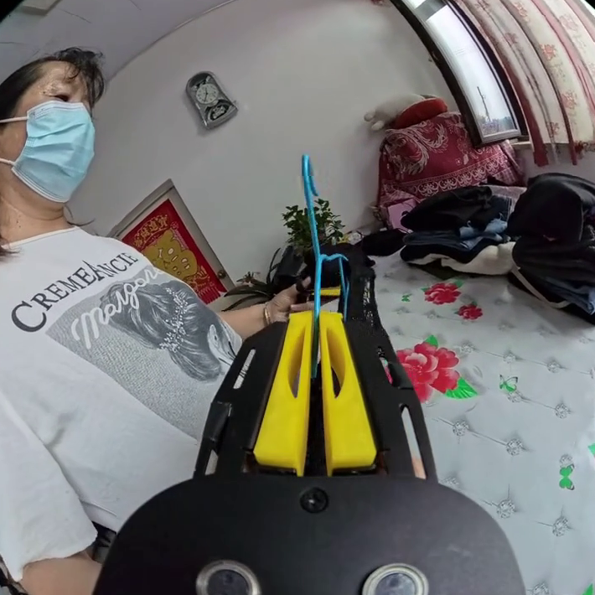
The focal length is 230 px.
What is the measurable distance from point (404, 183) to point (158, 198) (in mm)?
2173

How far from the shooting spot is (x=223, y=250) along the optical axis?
2.108 m

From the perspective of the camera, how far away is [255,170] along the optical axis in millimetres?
1859

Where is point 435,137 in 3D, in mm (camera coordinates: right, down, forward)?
(977, -1184, 1298)

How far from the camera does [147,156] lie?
1.736 metres

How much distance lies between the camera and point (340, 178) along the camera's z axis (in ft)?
6.192

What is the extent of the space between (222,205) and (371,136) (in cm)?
145.0

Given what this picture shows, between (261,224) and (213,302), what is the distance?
0.941 meters

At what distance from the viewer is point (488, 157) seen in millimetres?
1270

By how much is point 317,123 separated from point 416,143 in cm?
85.7

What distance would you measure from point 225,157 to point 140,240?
120.5cm

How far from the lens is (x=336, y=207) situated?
198.6 cm

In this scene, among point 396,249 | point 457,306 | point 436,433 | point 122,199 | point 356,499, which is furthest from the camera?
point 122,199

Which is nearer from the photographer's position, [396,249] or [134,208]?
[396,249]

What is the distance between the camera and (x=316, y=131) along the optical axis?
1.728m

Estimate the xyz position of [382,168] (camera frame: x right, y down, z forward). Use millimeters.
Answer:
(714, -1119, 1767)

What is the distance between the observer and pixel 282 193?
1939 millimetres

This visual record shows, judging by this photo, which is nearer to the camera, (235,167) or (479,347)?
(479,347)

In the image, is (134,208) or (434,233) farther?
(134,208)

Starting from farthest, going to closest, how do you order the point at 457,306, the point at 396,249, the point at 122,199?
1. the point at 122,199
2. the point at 396,249
3. the point at 457,306

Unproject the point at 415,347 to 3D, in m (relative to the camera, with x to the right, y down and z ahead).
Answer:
(0.365, 0.150, 0.658)

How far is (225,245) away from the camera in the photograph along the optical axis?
82.28 inches

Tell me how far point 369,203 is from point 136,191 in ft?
7.272
